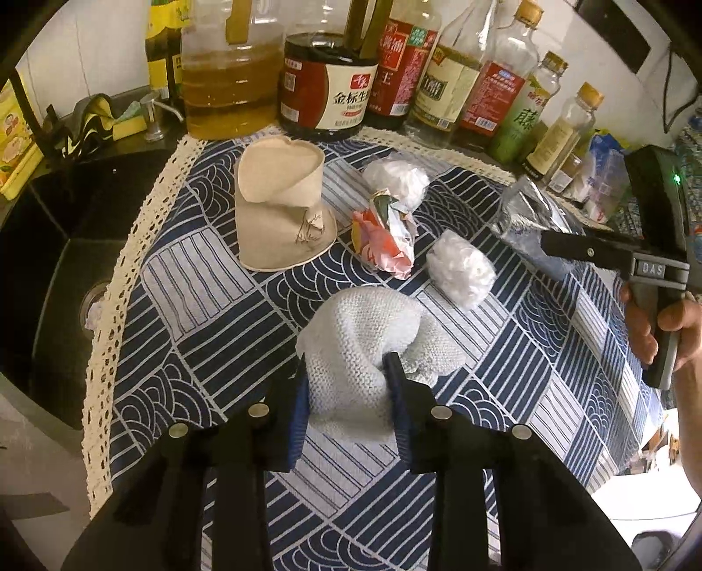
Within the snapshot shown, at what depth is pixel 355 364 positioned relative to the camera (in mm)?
97

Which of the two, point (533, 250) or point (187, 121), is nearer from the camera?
point (533, 250)

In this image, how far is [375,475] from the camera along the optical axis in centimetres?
14.5

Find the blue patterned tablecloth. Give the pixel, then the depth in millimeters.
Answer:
[527, 374], 195 millimeters

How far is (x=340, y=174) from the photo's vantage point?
24.7cm

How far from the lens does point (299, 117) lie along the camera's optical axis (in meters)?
0.239

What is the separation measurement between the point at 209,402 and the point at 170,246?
0.123 meters

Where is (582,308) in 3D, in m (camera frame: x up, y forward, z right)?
(-0.019, 0.247, 0.288)

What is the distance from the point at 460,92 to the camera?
0.719 feet

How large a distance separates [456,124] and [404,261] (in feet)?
0.739

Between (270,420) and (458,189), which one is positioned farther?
(458,189)

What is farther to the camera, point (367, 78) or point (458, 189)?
point (458, 189)

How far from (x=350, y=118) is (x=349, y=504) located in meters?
0.338

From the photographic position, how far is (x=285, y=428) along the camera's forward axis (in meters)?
0.072

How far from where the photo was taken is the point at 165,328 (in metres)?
0.155

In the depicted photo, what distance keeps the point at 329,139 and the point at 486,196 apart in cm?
19.5

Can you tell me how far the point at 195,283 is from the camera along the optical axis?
17.3cm

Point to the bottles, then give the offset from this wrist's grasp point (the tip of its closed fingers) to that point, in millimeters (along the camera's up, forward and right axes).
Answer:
(329,83), offset (232, 68, -21)

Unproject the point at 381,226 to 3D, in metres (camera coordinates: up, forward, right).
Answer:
(0.046, 0.181, 0.020)
